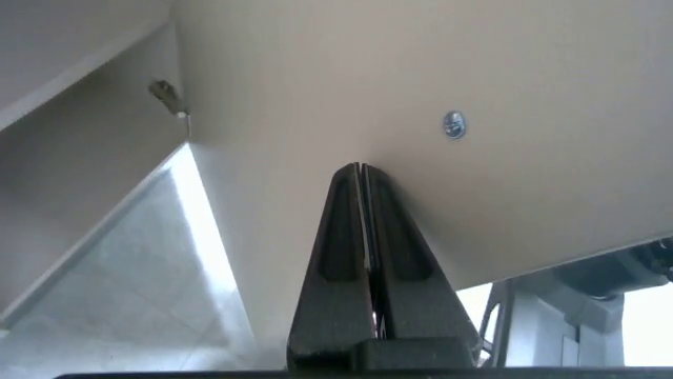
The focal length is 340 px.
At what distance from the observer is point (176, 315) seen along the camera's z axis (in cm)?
62.5

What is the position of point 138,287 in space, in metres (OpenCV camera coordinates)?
(-0.357, 0.169, 0.614)

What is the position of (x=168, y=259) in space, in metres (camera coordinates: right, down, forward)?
(-0.319, 0.125, 0.653)

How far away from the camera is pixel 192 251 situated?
675mm

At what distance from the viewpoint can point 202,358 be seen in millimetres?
633

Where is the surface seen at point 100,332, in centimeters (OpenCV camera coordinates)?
(-39.3, 23.0, 56.7)

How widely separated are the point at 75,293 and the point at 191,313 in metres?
0.191

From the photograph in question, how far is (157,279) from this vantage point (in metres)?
0.632

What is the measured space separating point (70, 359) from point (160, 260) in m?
0.195

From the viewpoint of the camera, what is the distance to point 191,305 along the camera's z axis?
641 mm

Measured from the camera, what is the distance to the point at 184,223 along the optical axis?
688 millimetres

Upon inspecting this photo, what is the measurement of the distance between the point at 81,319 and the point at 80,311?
0.045 ft

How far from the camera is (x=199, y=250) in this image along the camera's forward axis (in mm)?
681

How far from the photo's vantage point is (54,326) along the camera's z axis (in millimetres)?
542

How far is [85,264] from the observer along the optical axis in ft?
1.949

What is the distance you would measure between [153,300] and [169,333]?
0.217ft

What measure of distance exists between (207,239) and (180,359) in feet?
0.734
